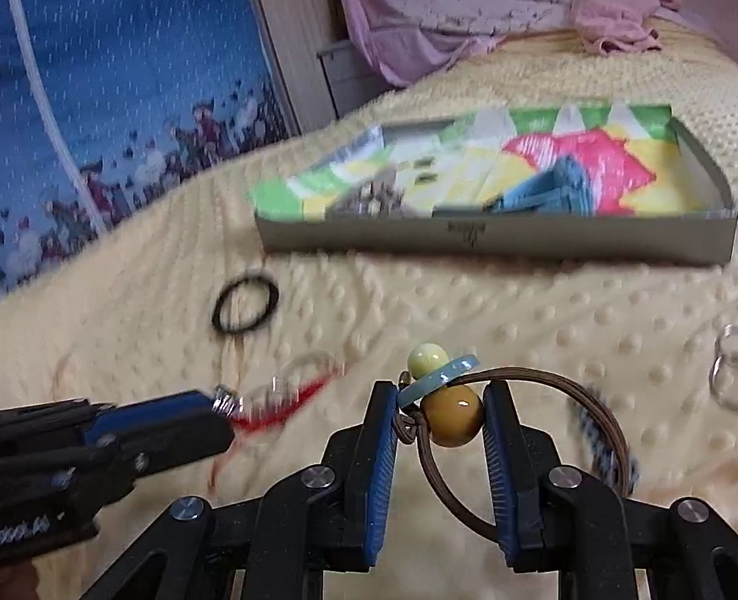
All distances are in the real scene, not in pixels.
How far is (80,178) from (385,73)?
101.2 cm

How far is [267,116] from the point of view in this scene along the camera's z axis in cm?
126.2

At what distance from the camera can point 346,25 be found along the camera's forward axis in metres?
1.442

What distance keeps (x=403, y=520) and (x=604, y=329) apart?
12.3 centimetres

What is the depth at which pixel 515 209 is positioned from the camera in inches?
9.25

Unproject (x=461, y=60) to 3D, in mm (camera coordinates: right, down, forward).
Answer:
(254, -709, 1122)

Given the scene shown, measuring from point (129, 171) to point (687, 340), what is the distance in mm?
1079

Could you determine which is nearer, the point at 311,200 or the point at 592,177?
the point at 592,177

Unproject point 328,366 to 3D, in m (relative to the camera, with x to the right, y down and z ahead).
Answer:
(-0.022, 0.035, 0.225)

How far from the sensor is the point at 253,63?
45.58 inches

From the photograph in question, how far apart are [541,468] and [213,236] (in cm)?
39.0

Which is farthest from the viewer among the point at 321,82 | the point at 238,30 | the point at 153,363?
the point at 321,82

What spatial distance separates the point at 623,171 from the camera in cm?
32.0

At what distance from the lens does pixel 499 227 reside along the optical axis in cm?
23.9

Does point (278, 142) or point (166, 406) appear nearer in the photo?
point (166, 406)

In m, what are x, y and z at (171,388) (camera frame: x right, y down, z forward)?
(-0.127, 0.056, 0.251)

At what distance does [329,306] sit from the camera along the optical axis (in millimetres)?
259

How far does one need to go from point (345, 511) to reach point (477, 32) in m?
1.420

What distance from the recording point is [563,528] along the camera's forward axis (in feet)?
0.213

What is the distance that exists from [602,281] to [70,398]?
0.361 m

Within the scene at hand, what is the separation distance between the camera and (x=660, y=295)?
18.3cm

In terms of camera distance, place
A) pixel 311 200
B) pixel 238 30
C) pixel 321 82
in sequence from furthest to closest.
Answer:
1. pixel 321 82
2. pixel 238 30
3. pixel 311 200

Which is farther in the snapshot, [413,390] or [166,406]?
[166,406]
